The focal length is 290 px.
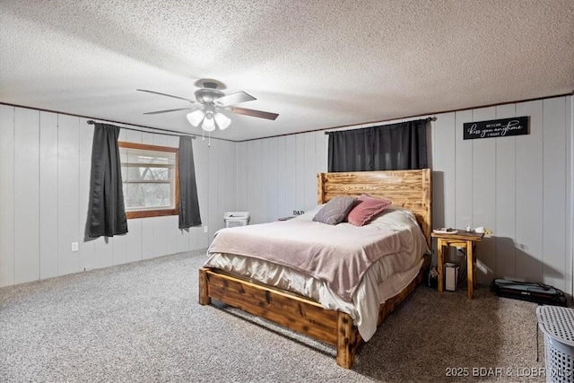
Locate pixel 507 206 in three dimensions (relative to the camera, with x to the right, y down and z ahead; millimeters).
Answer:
(2658, 184, 3486)

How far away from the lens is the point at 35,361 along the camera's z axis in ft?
6.59

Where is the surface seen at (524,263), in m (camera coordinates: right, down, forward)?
(2.78, 0.84, 3.39)

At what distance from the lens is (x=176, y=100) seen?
338 centimetres

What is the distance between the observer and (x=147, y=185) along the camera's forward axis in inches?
192

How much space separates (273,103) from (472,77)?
203cm

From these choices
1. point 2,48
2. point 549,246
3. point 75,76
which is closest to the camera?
point 2,48

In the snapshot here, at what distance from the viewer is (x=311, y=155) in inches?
202

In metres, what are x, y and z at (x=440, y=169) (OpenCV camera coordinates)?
(2.09, -0.30, 3.92)

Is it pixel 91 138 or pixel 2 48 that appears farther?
pixel 91 138

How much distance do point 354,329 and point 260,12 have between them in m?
2.11

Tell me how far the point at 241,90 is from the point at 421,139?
8.39 feet

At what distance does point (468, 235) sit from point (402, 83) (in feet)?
6.09

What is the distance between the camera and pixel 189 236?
5.40 meters

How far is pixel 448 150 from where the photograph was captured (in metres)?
3.86

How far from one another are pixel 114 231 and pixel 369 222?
3.68 meters

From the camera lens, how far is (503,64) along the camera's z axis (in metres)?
2.34

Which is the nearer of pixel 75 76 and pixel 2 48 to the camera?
pixel 2 48

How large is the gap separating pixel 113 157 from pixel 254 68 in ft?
9.95

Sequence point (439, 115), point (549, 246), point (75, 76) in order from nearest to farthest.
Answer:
1. point (75, 76)
2. point (549, 246)
3. point (439, 115)

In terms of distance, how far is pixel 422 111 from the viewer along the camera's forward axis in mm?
3859

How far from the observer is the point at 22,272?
12.0ft

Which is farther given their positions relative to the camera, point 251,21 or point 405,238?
point 405,238
